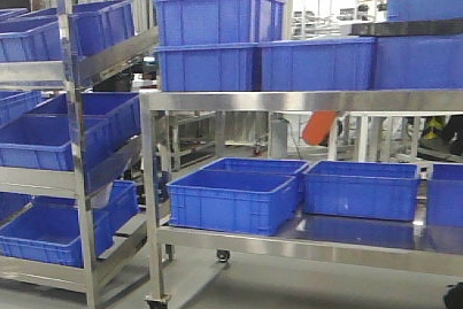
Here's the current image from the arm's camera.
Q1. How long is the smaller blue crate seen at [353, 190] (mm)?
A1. 362 mm

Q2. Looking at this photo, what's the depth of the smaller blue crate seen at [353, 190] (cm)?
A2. 196.4 cm

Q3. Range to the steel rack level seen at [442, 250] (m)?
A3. 1.652 m

